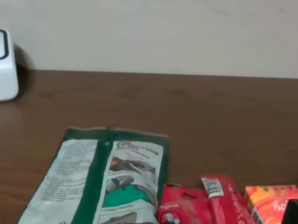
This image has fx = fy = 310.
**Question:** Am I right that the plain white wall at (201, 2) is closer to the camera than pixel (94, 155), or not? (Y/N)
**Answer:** N

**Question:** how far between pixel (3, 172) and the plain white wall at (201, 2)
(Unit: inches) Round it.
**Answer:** I get 17 in.

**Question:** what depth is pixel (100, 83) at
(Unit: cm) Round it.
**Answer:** Roughly 57 cm from the viewpoint.

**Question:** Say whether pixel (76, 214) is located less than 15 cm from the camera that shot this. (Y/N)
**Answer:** N

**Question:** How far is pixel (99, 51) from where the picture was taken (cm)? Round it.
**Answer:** Estimated at 60 cm.

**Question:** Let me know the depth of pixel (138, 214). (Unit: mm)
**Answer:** Close to 249 mm.

